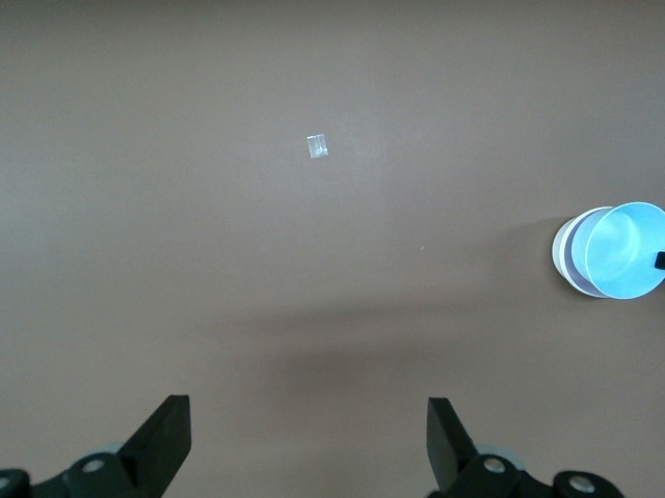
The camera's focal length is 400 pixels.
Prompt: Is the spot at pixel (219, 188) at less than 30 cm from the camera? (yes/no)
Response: No.

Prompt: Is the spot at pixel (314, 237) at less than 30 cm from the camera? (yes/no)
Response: No.

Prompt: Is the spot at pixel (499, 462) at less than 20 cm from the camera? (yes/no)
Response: Yes.

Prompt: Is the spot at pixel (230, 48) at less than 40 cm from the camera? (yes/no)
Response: No.

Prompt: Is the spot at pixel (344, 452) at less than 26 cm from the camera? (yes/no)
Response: No.

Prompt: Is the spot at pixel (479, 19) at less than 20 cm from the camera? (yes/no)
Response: No.

